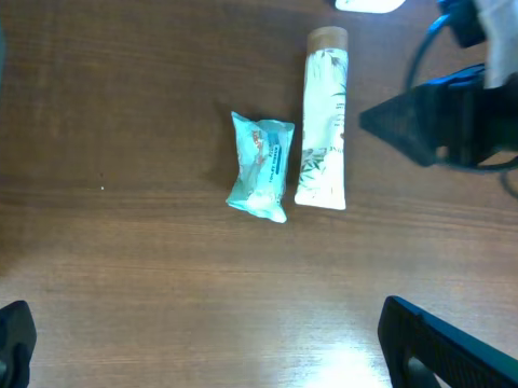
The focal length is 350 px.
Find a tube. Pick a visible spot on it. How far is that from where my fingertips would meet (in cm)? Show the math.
Where the fingertips would meet: pixel (206, 318), depth ≈ 9.5 cm
Tube: pixel (322, 172), depth ≈ 40.0 cm
Ahead = object depth − fingertip depth = 40.0 − 9.5 = 30.5 cm
Right of the fingertips ≈ 12.9 cm
Down from the fingertips ≈ -5.9 cm
Distance = √(ahead² + right² + down²) = √(30.5² + 12.9² + (-5.9)²) = 33.6 cm
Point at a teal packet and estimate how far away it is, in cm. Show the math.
Location: (264, 136)
Edge pixels: (255, 215), (263, 120)
Size in the image = √((263 − 255)² + (215 − 120)²) = 95 px
Actual size ≈ 11.2 cm
Distance from the camera = focal length × actual size ÷ size in the image = 350 × 11.2 ÷ 95 = 41.3 cm
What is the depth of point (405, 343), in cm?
8.3
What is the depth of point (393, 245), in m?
0.461
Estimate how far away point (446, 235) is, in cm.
47.3
